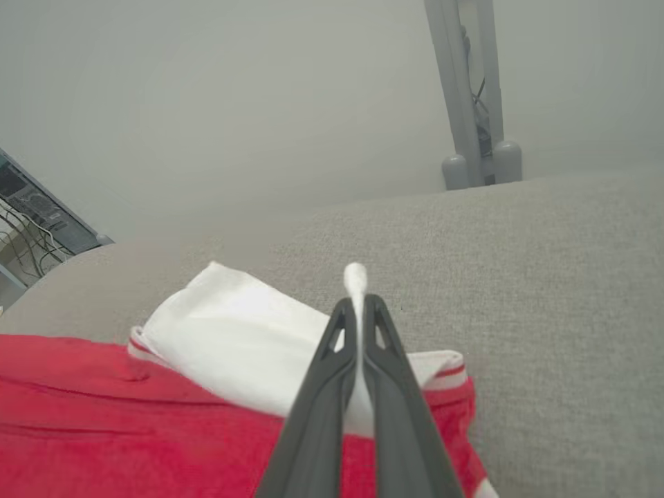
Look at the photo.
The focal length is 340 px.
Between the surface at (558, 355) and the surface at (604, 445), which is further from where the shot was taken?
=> My answer is the surface at (558, 355).
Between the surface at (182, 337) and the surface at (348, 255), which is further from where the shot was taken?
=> My answer is the surface at (348, 255).
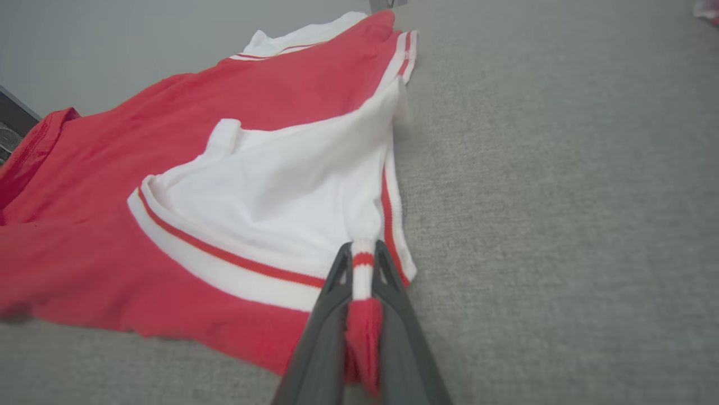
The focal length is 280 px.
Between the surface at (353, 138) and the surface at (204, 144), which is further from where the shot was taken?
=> My answer is the surface at (204, 144).
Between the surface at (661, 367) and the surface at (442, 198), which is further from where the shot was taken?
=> My answer is the surface at (442, 198).
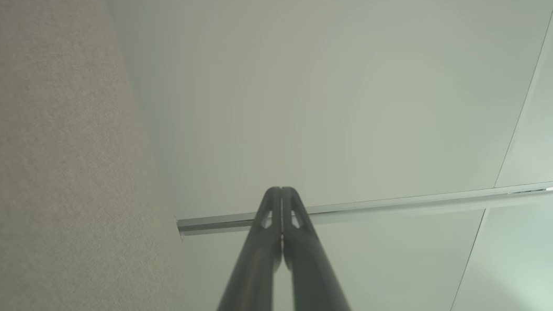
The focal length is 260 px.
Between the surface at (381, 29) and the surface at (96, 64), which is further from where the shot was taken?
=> My answer is the surface at (381, 29).
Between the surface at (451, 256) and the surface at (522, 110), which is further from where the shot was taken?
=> My answer is the surface at (451, 256).
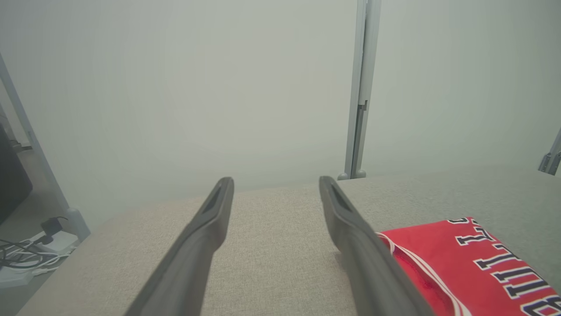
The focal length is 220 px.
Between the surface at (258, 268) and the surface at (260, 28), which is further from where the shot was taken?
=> My answer is the surface at (260, 28).
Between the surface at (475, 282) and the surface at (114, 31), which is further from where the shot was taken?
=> My answer is the surface at (114, 31).
